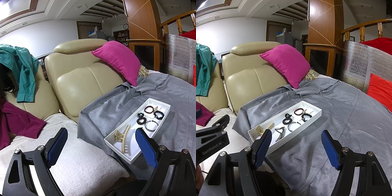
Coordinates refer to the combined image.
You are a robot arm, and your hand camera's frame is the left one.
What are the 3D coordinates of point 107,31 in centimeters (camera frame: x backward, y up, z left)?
(-444.7, 399.7, -50.4)

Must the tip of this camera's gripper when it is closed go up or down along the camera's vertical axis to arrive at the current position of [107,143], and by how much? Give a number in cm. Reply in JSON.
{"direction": "down", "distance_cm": 12.3}

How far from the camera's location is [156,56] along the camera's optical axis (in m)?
0.833

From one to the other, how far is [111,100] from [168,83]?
54.7cm

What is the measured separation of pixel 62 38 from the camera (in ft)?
10.635

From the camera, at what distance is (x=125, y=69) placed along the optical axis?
61.0 centimetres

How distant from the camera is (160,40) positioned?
27.12 inches

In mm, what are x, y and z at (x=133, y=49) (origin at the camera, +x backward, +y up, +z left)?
(-1025, 635, -447)

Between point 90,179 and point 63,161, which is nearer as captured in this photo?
point 90,179

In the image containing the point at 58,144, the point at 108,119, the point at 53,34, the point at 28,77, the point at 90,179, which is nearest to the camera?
the point at 58,144

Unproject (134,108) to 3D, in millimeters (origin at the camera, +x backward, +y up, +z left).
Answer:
(-468, -57, -195)

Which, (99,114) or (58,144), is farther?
(99,114)

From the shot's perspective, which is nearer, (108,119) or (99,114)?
(108,119)

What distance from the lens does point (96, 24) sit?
12.678ft

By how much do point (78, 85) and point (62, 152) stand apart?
389 mm

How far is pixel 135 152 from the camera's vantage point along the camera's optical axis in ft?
0.890

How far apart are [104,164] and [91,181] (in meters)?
0.083

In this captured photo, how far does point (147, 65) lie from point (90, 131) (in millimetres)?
1041

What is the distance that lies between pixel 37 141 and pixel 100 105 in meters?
0.397

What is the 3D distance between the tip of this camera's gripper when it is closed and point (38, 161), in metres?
0.095

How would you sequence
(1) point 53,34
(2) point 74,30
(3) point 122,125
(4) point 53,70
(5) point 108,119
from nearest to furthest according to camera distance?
1. (3) point 122,125
2. (5) point 108,119
3. (4) point 53,70
4. (1) point 53,34
5. (2) point 74,30

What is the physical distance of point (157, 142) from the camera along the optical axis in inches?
10.73

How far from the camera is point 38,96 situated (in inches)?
19.91

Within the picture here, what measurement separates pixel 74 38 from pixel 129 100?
4326 mm

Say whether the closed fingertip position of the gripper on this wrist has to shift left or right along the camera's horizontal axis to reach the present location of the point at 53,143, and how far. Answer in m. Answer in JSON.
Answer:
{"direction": "left", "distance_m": 0.047}

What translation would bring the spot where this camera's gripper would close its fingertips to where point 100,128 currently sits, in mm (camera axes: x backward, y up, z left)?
(-292, -101, -7)

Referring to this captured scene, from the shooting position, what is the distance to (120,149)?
0.298 m
